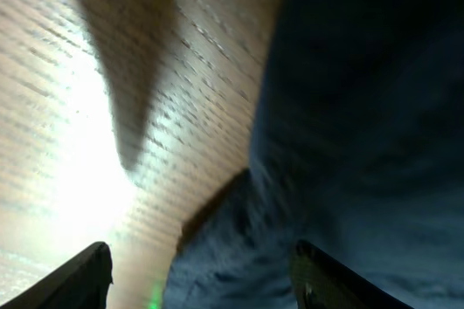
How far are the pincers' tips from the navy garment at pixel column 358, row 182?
Around 6.3 centimeters to the navy garment at pixel column 358, row 182.
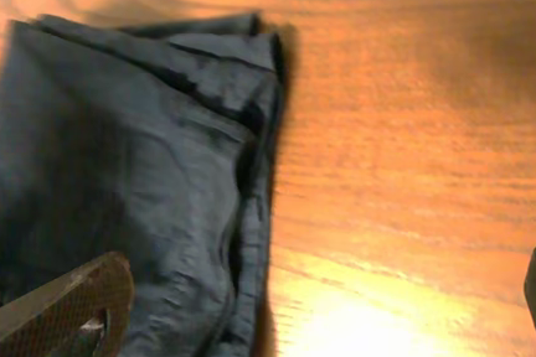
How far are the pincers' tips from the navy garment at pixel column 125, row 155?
Around 28.0 centimeters to the navy garment at pixel column 125, row 155.
